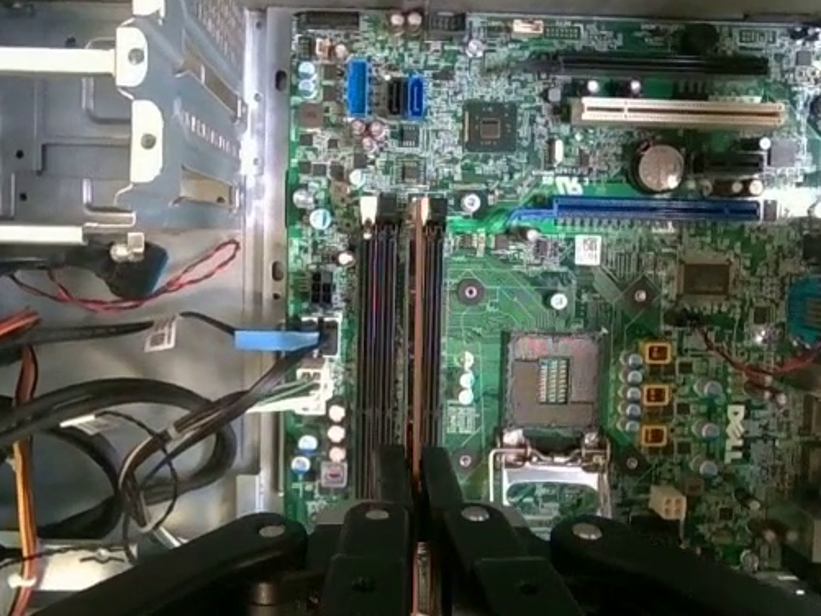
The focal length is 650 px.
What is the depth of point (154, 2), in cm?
13.7
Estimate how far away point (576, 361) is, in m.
0.285
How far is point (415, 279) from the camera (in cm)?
27.7
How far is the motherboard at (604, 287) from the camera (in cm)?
29.0
